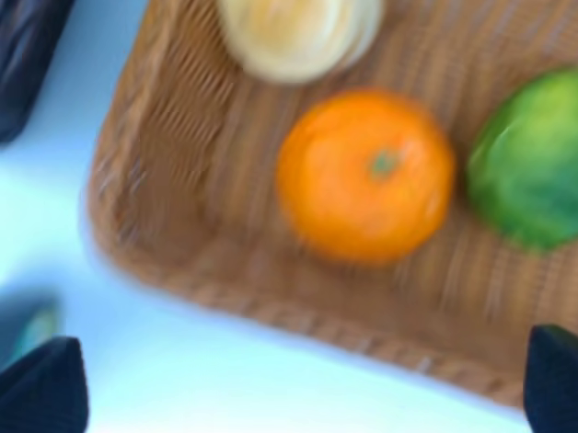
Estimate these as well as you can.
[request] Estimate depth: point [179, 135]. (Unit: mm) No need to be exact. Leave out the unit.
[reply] 239
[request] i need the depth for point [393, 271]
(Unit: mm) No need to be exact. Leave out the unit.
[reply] 277
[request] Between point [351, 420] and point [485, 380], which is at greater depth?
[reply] point [351, 420]
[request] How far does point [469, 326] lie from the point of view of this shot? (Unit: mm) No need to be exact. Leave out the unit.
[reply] 265
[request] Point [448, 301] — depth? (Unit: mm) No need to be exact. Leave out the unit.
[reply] 279
